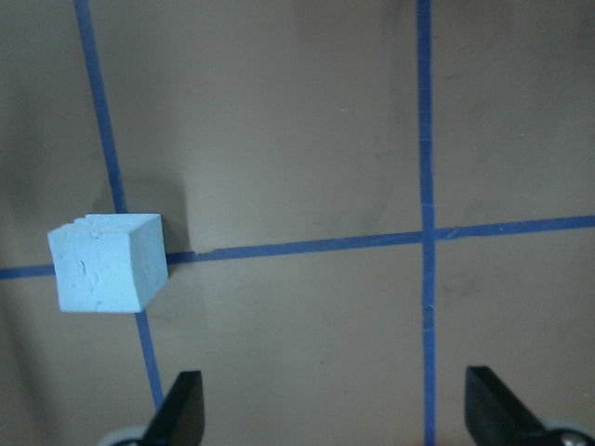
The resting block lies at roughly 0.299 m from the camera.
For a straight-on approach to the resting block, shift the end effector 0.143 m to the left and 0.012 m up.
